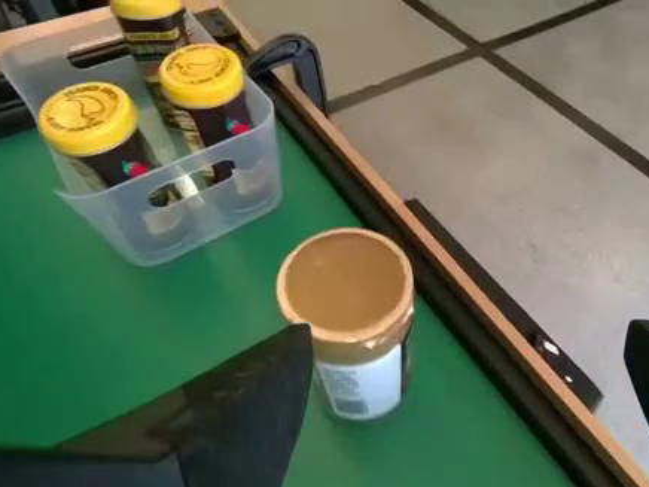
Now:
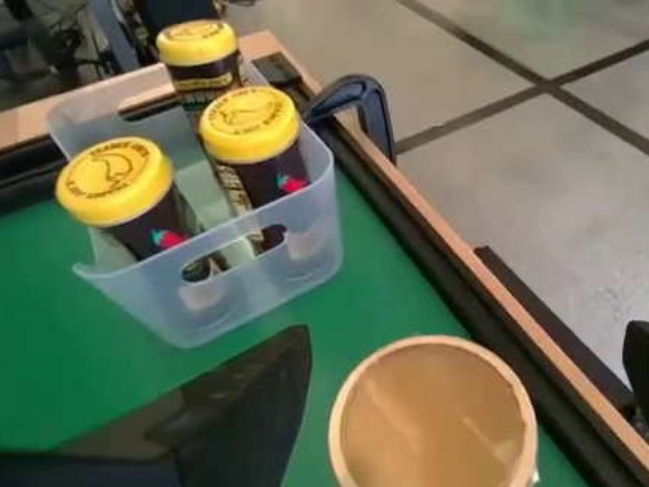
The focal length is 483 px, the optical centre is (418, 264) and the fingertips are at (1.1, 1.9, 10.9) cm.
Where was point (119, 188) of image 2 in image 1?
[96, 124]
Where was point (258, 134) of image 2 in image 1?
[210, 85]
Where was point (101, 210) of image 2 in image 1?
[81, 142]
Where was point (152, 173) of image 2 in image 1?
[123, 113]
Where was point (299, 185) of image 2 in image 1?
[245, 128]
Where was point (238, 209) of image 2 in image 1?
[192, 147]
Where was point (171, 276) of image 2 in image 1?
[137, 202]
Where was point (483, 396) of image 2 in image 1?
[388, 272]
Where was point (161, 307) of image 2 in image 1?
[126, 230]
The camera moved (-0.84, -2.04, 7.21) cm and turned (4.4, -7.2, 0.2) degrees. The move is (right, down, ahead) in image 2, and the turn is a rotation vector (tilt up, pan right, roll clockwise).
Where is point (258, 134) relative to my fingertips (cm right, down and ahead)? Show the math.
Match in image 1: (210, 85)
Lens distortion: small
With the camera's turn undone = (210, 85) rotated by (-4.4, 7.2, -0.2) degrees = (282, 133)
Disparity in x = 282 - 258 = 24 px
Pixels from centre = 282 - 418 = -136 px
Depth = (focal length * move right - pixels from centre * move ahead) / disparity = (483 * (-0.84) - (-136) * 7.21) / 24 = (-405.72 - (-980.56)) / 24 = 574.84 / 24 = 24.0 cm
Right of the camera = (x - centre x) * depth / focal length = (258 - 418) * 24.0 / 483 = -8.0 cm
Down from the camera = (y - centre y) * depth / focal length = (134 - 264) * 24.0 / 483 = -6.5 cm
From the fingertips = (right, down, depth) - fingertips = (-8.0, -6.5, 24.0) - (1.1, 1.9, 10.9) = (-9.1, -8.4, 13.1) cm
Between the fingers? no
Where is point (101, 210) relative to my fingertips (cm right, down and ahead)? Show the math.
Match in image 1: (81, 142)
Lens distortion: small
With the camera's turn undone = (81, 142) rotated by (-4.4, 7.2, -0.2) degrees = (168, 189)
Disparity in x = 168 - 101 = 67 px
Pixels from centre = 168 - 418 = -250 px
Depth = (focal length * move right - pixels from centre * move ahead) / disparity = (483 * (-0.84) - (-250) * 7.21) / 67 = (-405.72 - (-1802.5)) / 67 = 1396.78 / 67 = 20.8 cm
Right of the camera = (x - centre x) * depth / focal length = (101 - 418) * 20.8 / 483 = -13.7 cm
Down from the camera = (y - centre y) * depth / focal length = (210 - 264) * 20.8 / 483 = -2.3 cm
From the fingertips = (right, down, depth) - fingertips = (-13.7, -2.3, 20.8) - (1.1, 1.9, 10.9) = (-14.8, -4.2, 9.9) cm
Between the fingers? no
